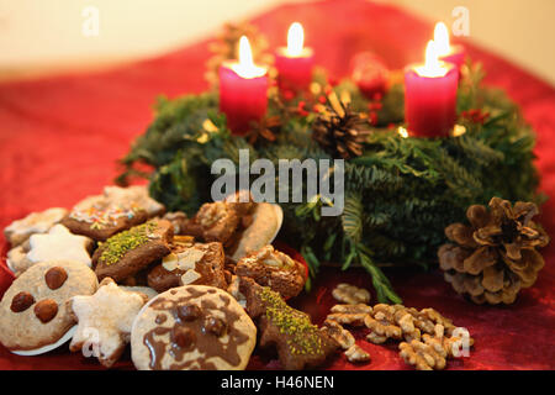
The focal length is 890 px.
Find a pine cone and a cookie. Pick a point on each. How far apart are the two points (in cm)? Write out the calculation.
Pine cone: at (493, 252), depth ≈ 58.3 cm
Cookie: at (193, 331), depth ≈ 51.2 cm
Offset in the image plane ≈ 19.5 cm
Depth offset = 58.3 - 51.2 = 7.1 cm
Distance = √(offset in the image plane² + depth offset²) = √(19.5² + 7.1²) = 20.8 cm
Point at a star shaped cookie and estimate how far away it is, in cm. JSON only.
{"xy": [105, 321], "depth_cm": 52.7}
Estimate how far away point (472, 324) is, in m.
0.575
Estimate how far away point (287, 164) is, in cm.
62.6
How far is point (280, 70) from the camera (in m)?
0.774
